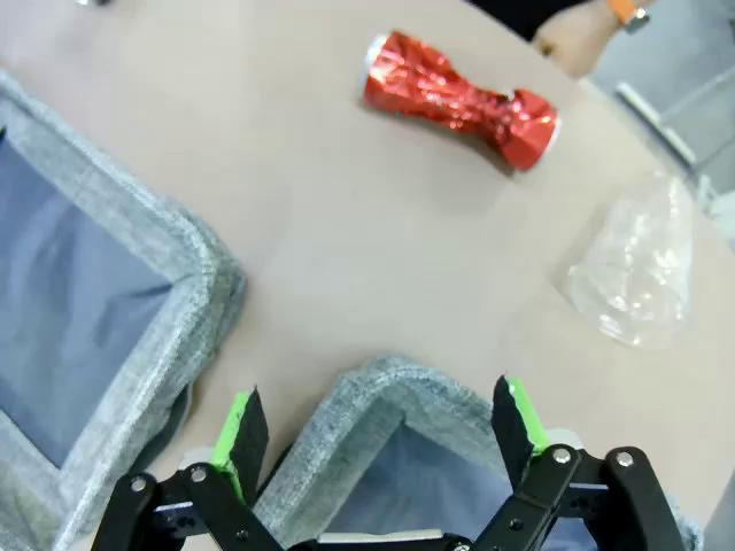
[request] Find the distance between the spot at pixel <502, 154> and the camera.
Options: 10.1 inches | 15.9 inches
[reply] 10.1 inches
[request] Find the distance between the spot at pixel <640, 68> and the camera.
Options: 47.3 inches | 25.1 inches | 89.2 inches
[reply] 47.3 inches
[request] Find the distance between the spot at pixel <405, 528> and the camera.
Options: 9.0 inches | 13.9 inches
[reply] 9.0 inches
